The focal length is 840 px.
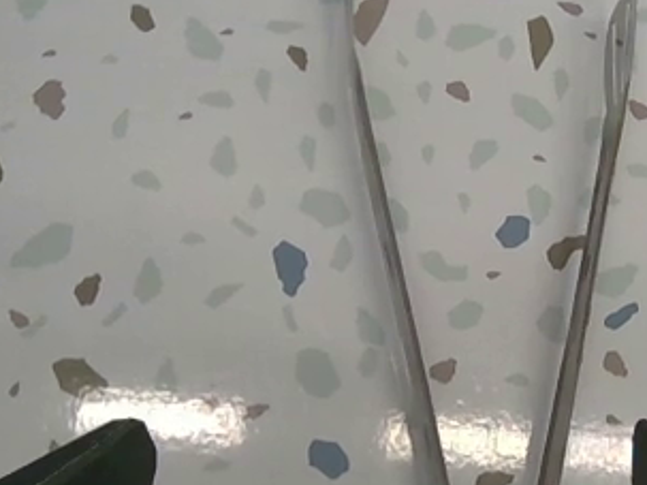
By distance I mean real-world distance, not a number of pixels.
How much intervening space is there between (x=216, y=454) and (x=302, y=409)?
0.109 ft

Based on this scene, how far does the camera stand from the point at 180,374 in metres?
0.305

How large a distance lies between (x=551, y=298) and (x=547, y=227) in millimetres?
30

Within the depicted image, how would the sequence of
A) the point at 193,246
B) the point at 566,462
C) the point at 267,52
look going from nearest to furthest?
1. the point at 566,462
2. the point at 193,246
3. the point at 267,52

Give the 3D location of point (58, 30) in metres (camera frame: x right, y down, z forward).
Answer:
(-0.105, -0.084, 0.357)

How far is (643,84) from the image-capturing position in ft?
1.150

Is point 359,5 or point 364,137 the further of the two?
point 359,5

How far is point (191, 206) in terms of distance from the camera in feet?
1.079

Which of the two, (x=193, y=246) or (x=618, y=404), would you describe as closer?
(x=618, y=404)

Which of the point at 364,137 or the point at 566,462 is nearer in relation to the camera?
the point at 566,462

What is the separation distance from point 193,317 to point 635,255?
0.174m

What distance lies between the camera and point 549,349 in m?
0.308

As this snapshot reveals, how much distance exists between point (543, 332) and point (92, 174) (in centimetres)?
18.2

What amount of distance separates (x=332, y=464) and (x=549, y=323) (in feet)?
0.322

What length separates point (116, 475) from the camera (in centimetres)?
13.5

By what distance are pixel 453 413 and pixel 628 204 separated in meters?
0.114

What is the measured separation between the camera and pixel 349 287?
1.040 feet

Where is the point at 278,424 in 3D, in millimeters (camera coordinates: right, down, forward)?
(-16, 65, 298)

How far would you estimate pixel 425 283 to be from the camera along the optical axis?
12.51 inches

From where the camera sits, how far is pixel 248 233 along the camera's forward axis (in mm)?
325

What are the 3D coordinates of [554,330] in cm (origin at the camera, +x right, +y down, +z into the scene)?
(8.9, 3.4, 31.1)

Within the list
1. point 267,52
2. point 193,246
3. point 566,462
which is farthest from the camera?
point 267,52

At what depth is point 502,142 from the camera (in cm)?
34.0
